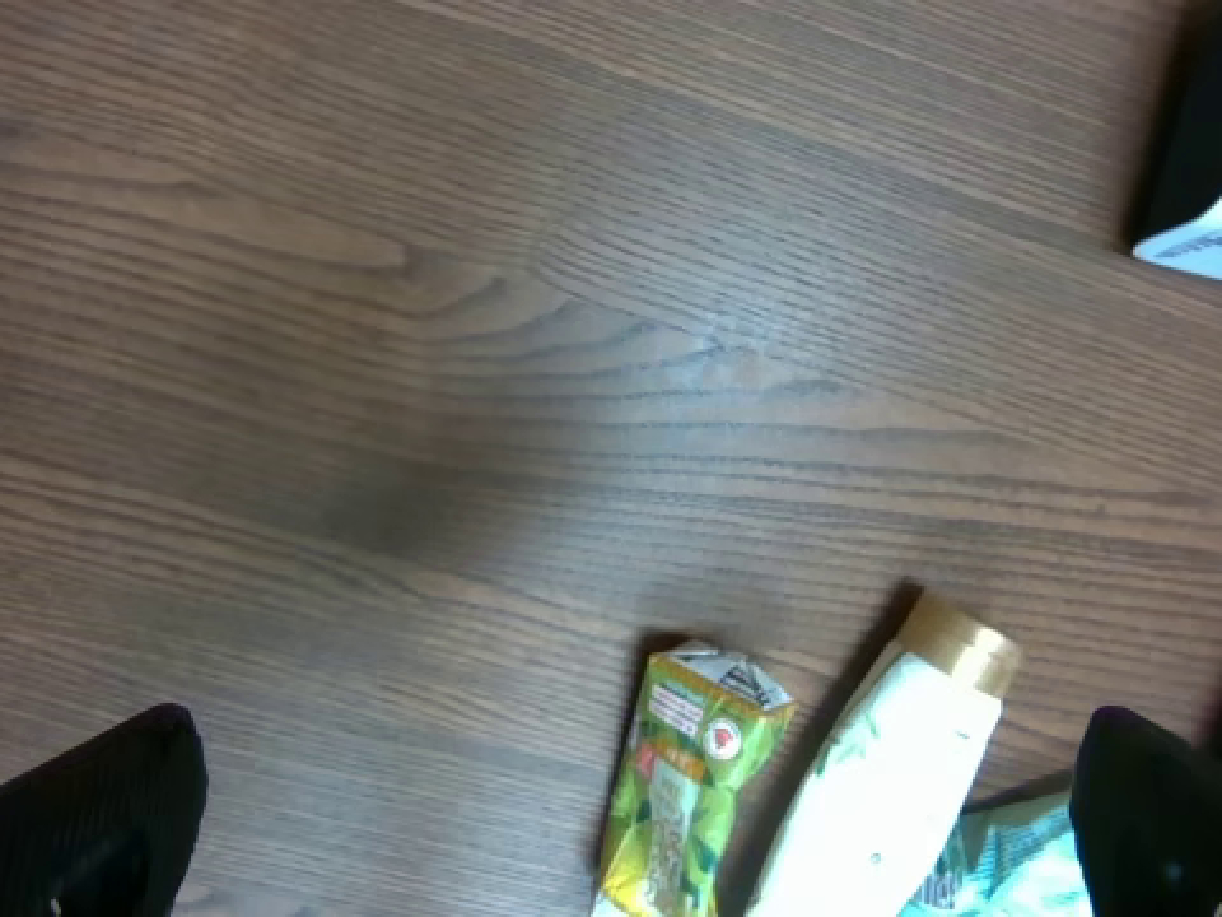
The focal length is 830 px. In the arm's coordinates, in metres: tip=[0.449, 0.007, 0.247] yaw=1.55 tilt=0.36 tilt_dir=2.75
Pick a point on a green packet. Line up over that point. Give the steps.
Green packet: pixel (714, 711)
Going straight down, the gripper lands at: (539, 471)
Offset right in the picture ≈ 0.063 m
Offset up in the picture ≈ -0.085 m
Picture right, in the arm's axes = (cos(yaw), sin(yaw)) = (cos(1.55), sin(1.55)) = (0.021, 1.000)
Picture up, in the arm's axes = (-sin(yaw), cos(yaw)) = (-1.000, 0.021)
Move = offset right × picture right + offset up × picture up = 0.063 × (0.021, 1.000) + (-0.085) × (-1.000, 0.021) = (0.086, 0.061) m
Target = tip + move = (0.449, 0.007) + (0.086, 0.061) = (0.535, 0.068) m
Distance to move = √(0.086² + 0.061²) = 0.105 m
Lined up already (within 0.02 m)? 0.105 ≥ 0.02, so no
